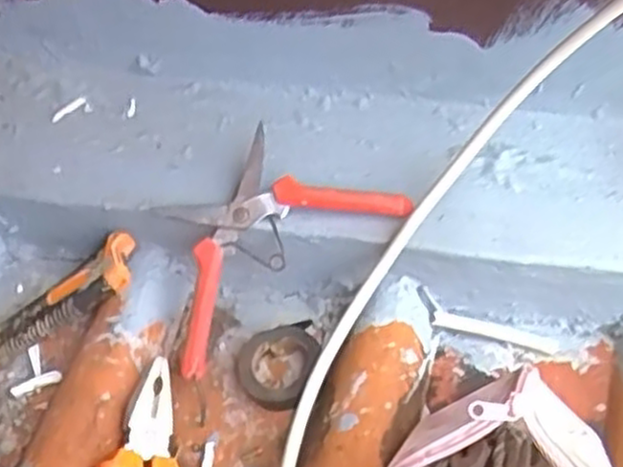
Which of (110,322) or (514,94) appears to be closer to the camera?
(514,94)

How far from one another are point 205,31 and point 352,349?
258 mm

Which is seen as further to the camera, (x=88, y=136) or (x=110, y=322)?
(x=88, y=136)

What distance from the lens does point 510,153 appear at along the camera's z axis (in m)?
0.533

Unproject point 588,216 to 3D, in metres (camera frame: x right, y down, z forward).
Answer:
(0.182, -0.011, 0.503)

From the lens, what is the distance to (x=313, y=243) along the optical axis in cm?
53.3

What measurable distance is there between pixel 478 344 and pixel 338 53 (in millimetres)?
231

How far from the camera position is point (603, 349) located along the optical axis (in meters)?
0.521

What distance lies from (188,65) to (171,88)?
0.083 ft

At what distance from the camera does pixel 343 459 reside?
18.23 inches

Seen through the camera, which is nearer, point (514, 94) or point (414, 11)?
point (514, 94)

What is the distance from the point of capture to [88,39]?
605 mm

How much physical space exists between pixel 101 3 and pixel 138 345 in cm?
25.8

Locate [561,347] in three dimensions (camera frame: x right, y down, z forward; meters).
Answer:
(0.172, 0.079, 0.526)

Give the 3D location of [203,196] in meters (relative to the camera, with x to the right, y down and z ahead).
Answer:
(-0.076, -0.026, 0.541)

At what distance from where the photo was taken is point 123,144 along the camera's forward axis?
581mm

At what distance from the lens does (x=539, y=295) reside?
1.709 ft

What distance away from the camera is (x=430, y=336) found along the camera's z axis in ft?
1.763

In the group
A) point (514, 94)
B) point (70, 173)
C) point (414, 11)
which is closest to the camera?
point (514, 94)

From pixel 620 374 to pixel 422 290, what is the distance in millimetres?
139

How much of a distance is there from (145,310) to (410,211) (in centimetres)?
19.9

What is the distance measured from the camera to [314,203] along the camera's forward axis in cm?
51.9

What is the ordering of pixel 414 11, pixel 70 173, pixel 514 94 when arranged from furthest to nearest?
1. pixel 70 173
2. pixel 414 11
3. pixel 514 94
